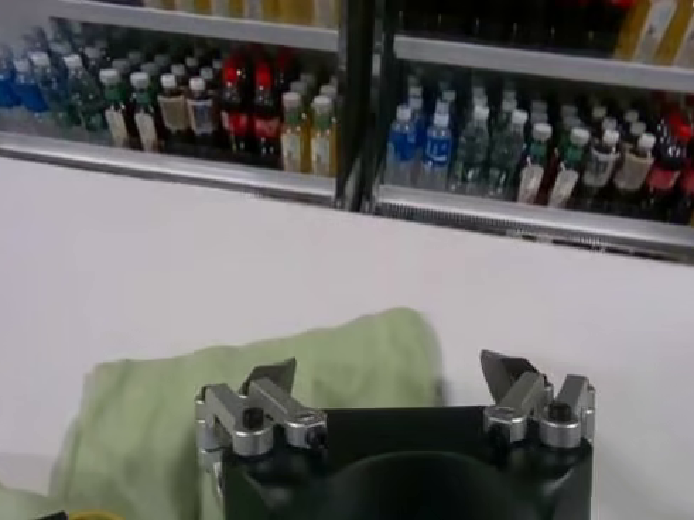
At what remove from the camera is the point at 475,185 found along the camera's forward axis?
3.493 ft

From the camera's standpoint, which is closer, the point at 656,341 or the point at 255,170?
the point at 656,341

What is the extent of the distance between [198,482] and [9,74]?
1333 mm

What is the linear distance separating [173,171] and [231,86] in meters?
0.240

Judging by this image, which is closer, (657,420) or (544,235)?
(657,420)

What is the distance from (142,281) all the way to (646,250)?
1059 millimetres

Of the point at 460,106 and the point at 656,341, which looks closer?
the point at 656,341

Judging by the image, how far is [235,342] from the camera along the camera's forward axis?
24.6cm

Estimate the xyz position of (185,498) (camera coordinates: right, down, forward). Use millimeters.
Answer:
(-64, 96, 191)

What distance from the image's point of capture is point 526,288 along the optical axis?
0.281m

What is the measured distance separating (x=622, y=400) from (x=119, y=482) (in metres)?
0.233

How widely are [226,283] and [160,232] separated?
0.223 feet

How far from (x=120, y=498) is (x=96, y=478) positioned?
14mm

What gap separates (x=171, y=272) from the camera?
284 millimetres

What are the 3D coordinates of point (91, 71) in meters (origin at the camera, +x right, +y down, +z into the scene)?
(-0.597, -0.441, 1.140)

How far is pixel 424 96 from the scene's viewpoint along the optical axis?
1.115 m

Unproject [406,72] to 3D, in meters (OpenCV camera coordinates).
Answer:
(0.146, -0.454, 1.133)

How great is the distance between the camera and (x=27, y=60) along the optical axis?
1146mm

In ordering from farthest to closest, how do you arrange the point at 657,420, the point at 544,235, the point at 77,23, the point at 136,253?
1. the point at 77,23
2. the point at 544,235
3. the point at 136,253
4. the point at 657,420

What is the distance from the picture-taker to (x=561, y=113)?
1.051m

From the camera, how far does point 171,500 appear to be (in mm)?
189

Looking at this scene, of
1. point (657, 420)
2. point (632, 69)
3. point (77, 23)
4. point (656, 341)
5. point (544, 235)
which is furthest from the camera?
point (77, 23)

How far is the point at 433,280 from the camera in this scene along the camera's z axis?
285 mm
